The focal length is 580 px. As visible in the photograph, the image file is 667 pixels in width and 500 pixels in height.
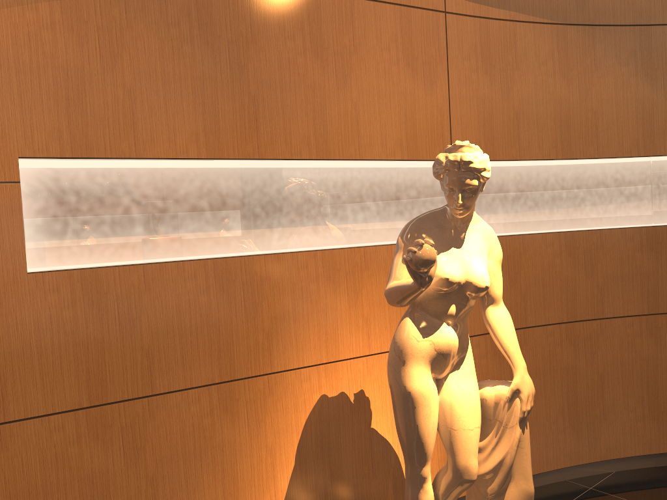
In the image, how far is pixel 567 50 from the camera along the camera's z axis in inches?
127

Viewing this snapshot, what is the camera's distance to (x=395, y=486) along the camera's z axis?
2.81m

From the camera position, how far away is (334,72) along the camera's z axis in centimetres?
261

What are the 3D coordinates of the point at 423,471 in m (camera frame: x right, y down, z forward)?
(0.34, 0.84, 2.20)

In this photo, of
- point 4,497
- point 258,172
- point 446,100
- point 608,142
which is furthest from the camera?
point 608,142

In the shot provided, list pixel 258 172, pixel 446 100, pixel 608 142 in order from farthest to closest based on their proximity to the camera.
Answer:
pixel 608 142
pixel 446 100
pixel 258 172

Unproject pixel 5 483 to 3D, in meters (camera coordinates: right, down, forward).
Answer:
(-1.14, 0.81, 2.01)

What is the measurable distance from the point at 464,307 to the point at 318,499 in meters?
1.15

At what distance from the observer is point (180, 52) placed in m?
2.28

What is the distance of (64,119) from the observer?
2083mm

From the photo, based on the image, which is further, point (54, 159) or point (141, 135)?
point (141, 135)

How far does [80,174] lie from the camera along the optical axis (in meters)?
2.12

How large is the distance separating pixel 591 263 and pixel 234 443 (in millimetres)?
2204

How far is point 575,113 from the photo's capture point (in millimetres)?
3239

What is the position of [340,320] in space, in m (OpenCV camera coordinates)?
(0.03, 0.32, 2.65)

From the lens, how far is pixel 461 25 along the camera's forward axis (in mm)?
2964

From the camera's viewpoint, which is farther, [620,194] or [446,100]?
[620,194]

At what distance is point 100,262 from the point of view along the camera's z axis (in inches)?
84.8

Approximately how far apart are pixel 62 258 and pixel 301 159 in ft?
3.44

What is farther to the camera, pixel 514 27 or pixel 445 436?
pixel 514 27

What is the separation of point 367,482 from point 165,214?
1.56m

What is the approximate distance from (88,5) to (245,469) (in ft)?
6.31

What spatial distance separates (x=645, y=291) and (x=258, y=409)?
235cm
